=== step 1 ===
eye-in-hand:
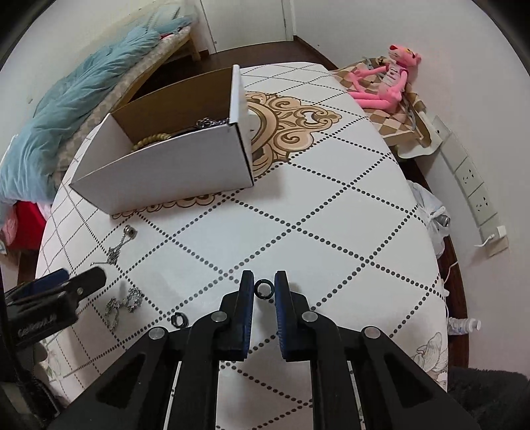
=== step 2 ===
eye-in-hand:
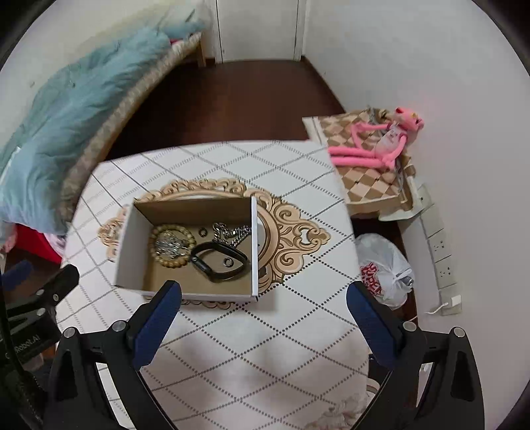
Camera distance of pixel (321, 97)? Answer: Roughly 1.284 m.
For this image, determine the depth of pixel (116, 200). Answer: Roughly 0.331 m.
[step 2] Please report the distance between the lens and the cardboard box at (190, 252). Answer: Roughly 0.260 m.
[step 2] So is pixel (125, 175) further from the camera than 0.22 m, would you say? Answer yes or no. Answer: Yes.
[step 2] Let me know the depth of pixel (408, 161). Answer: Roughly 0.572 m.
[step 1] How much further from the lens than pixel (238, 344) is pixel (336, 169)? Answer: Roughly 0.112 m.
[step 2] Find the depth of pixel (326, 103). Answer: Roughly 1.244 m.
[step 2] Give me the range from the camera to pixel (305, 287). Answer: Roughly 0.265 m.
